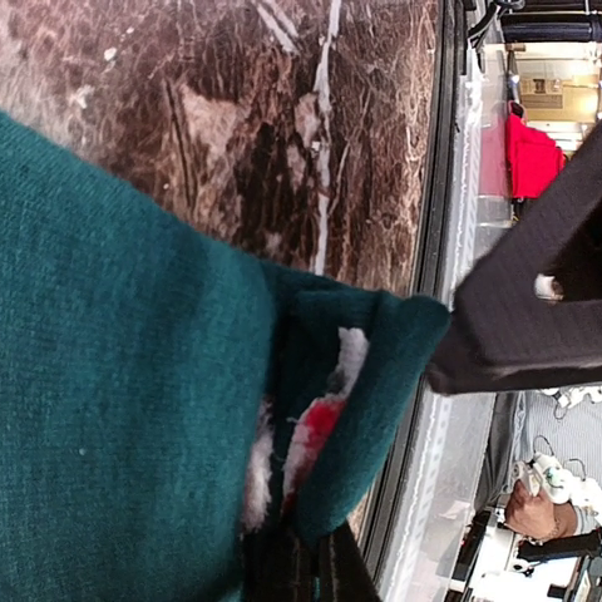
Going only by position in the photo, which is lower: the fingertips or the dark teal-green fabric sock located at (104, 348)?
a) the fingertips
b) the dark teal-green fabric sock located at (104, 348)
a
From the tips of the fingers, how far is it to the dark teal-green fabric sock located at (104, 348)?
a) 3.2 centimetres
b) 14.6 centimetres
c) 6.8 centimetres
c
